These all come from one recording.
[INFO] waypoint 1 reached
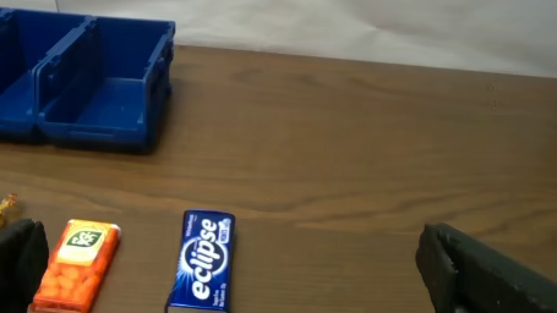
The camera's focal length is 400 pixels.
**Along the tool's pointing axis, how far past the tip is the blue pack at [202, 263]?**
4.2 in.

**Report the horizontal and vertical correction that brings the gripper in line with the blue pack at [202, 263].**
1.0 in left, 5.6 in down.

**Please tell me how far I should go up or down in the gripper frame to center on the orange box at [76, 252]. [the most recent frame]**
5.5 in down.

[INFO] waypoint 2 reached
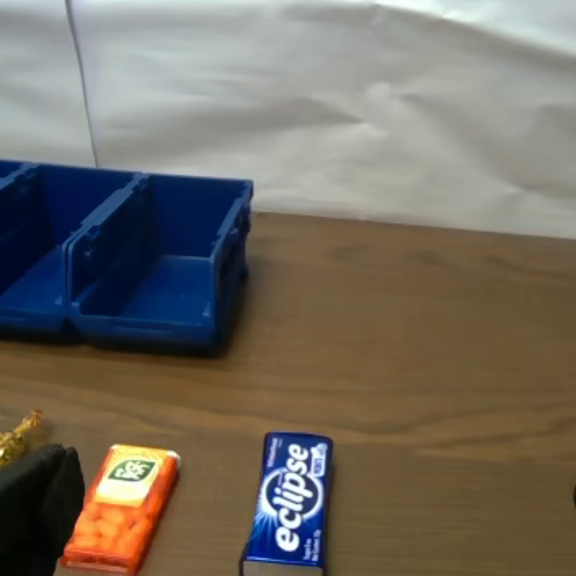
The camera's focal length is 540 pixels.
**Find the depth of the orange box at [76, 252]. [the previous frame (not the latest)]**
10.4 in.

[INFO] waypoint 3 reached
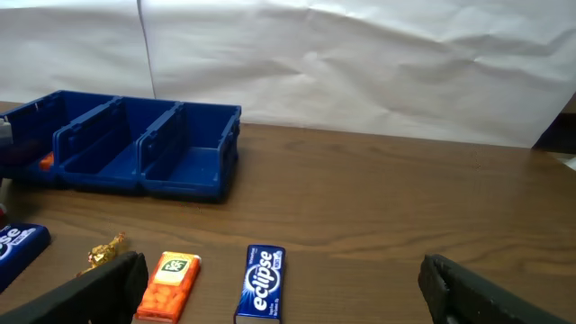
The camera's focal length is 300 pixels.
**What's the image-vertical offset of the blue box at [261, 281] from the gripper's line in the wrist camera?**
5.6 in down.

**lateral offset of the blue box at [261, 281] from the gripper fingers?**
1.0 in left.

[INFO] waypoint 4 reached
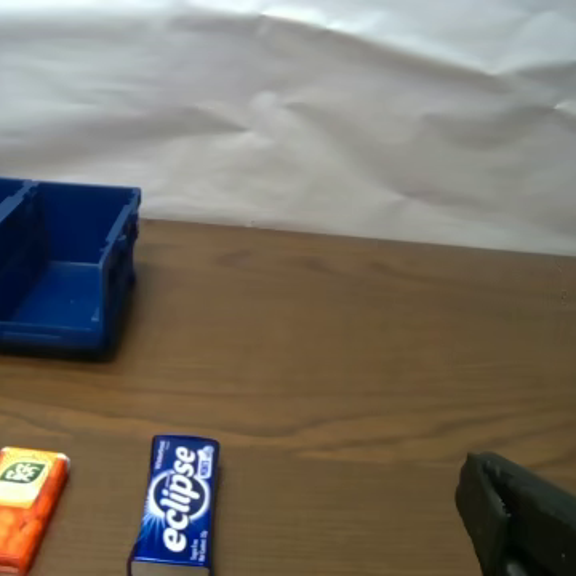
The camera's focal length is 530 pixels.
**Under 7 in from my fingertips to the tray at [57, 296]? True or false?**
False.

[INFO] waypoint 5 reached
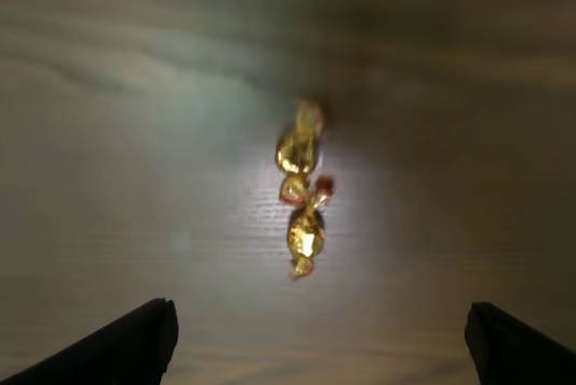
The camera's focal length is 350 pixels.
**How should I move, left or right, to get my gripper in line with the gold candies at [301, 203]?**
Left.

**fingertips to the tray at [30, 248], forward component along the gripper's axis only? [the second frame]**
13.4 in.

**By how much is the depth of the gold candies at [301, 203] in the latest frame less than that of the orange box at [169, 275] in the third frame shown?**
2.8 in.

